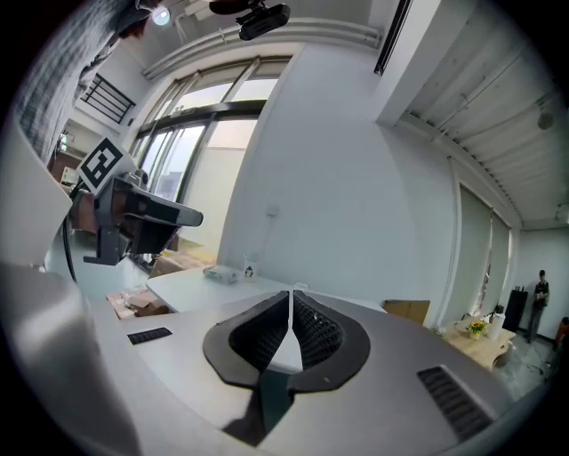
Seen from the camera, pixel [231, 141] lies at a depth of 151.6 centimeters.
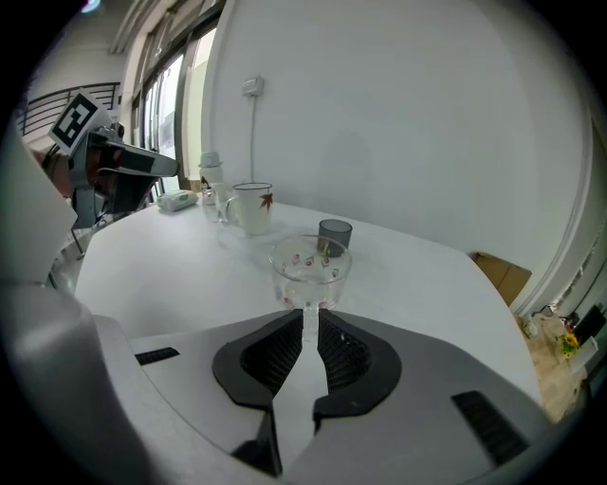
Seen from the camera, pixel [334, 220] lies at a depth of 24.5 centimeters.
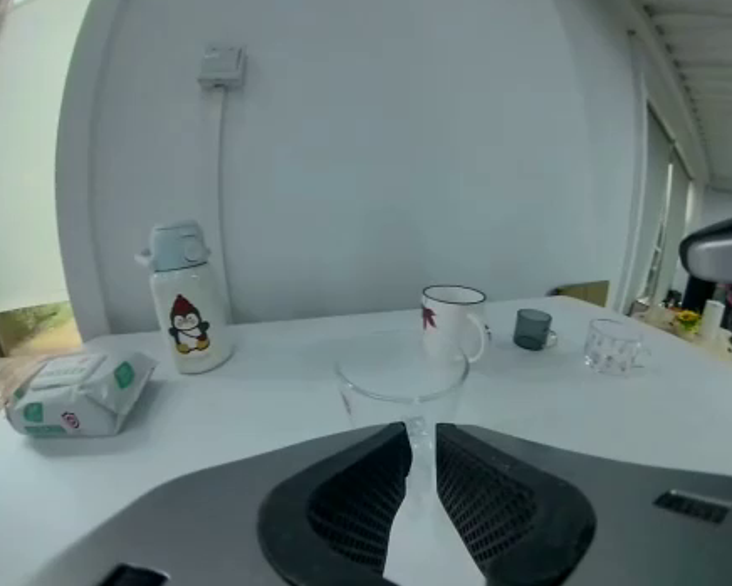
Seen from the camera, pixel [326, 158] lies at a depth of 50.4 centimeters.
